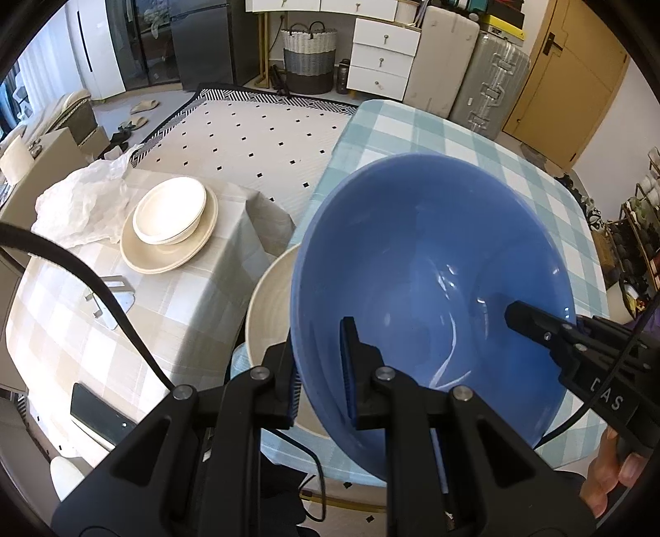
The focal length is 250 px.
Give me the range from the camera to the cream plate at (268, 313). Report lengths in cm.
Answer:
24.5cm
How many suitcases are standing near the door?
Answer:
Two
Is the separation between the surface at (209, 291) and the camera under 80cm? Write 1 for yes and 0 for no.
Answer:
1
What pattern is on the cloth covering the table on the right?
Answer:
Checks
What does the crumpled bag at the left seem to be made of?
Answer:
It seems to be made of thin white plastic.
I'm wondering how far the large blue bowl at (433, 264) is from the cream plate at (268, 313). Report lengths in cm.
Answer:
16.1cm
